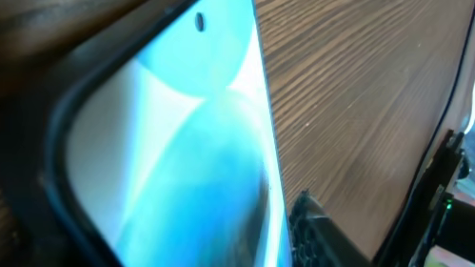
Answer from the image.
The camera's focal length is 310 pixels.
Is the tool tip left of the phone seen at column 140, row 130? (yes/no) No
